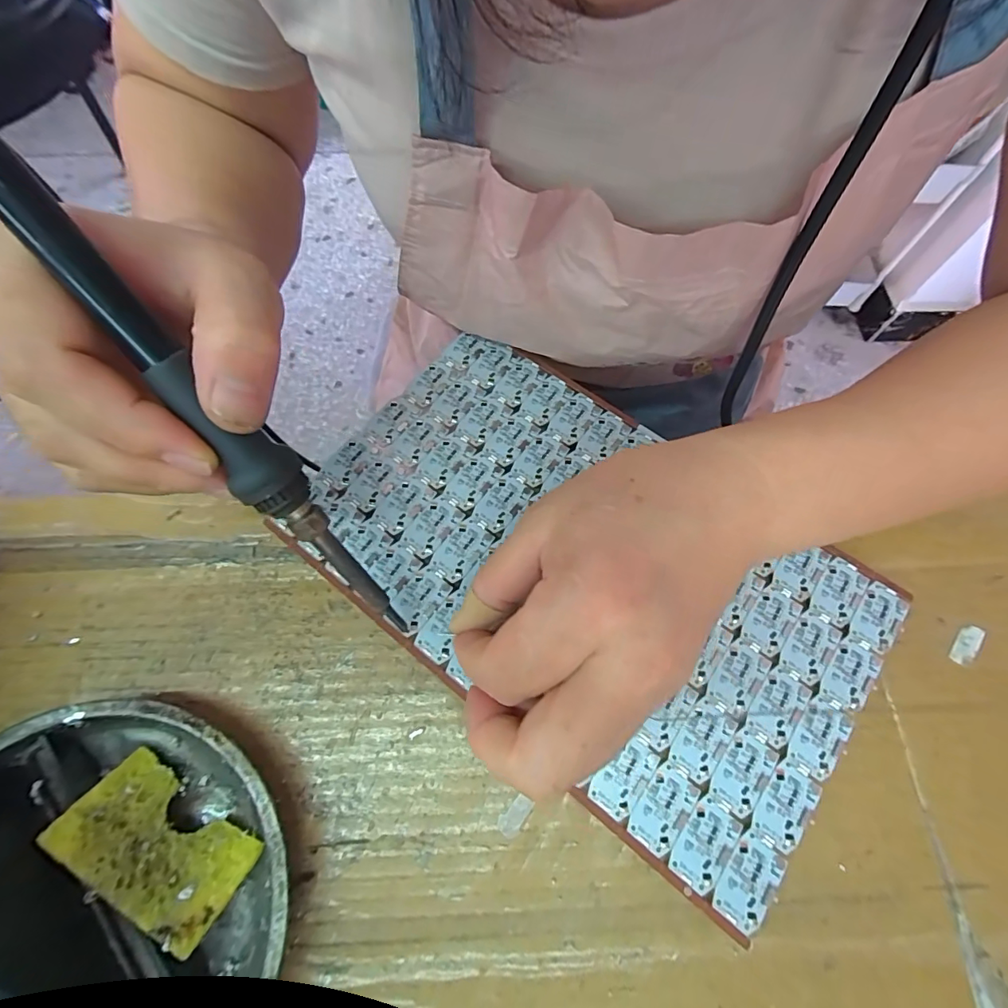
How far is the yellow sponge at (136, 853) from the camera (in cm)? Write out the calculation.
Edge pixels: (86, 792), (225, 907)
Real span ≈ 6.2 cm
Span in the image = sqrt((225 - 86)^2 + (907 - 792)^2) = 180 px
Focal length ≈ 470 px
Distance = focal length * real span / span in the image = 470 * 6.2 / 180 = 16.2 cm
